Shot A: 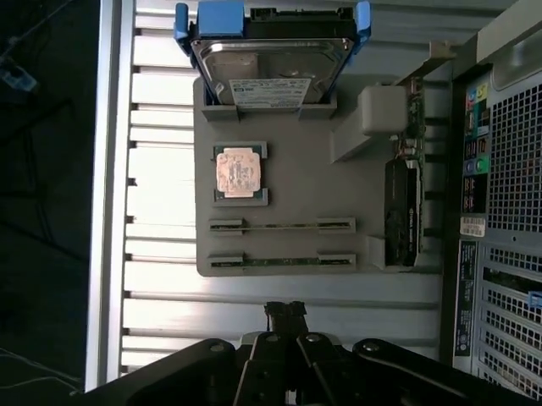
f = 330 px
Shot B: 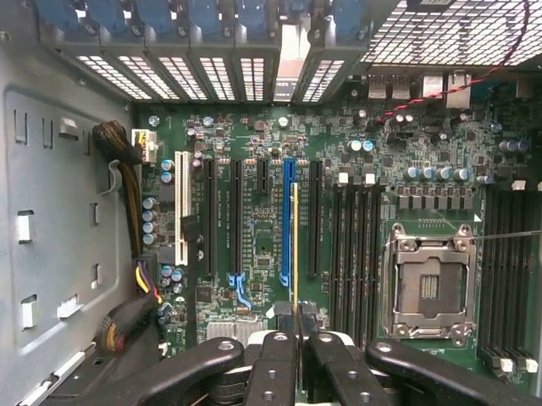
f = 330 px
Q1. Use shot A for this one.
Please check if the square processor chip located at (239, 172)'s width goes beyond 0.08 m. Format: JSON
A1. {"estimate": false}

